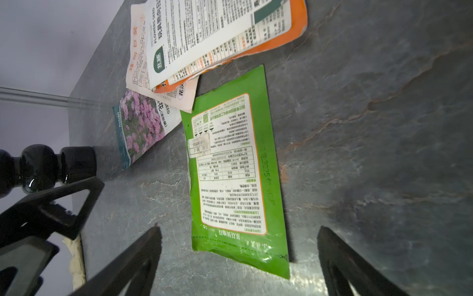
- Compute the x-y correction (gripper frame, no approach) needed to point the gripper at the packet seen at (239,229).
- 0.1 cm to the right; 3.8 cm down
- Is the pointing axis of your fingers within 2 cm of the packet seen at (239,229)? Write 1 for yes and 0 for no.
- 0
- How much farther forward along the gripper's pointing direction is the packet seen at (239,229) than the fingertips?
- about 3.5 cm
